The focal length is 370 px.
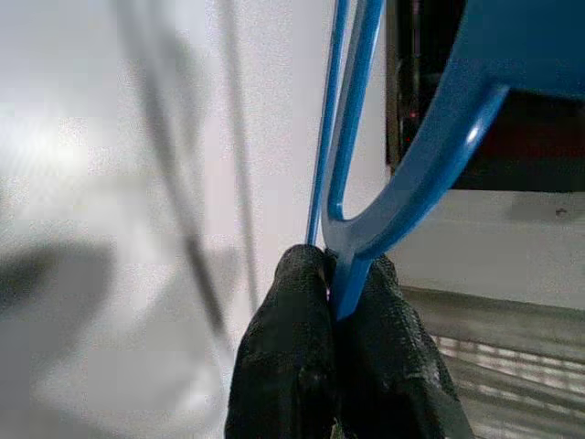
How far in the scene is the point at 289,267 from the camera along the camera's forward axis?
8.0 cm

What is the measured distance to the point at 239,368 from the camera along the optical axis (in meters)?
0.064

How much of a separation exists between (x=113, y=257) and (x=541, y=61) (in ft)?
0.336

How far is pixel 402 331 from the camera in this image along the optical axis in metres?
0.064

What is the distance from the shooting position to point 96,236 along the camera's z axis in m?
0.095

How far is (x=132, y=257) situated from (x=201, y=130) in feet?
0.162

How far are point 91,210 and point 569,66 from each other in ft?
0.330

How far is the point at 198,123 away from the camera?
0.128 meters

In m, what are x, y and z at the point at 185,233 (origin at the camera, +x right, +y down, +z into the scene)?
(-0.036, 0.006, 0.126)

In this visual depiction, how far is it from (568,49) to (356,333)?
0.055 metres

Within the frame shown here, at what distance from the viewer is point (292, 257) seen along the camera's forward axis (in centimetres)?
8.5

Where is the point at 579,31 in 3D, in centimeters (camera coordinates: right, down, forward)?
(4.1, -2.6, 5.2)

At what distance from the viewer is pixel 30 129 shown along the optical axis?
0.078 meters

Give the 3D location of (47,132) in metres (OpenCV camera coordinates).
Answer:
(-0.053, -0.018, 0.081)

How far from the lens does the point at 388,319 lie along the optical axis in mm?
66

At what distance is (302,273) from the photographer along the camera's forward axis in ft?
0.251
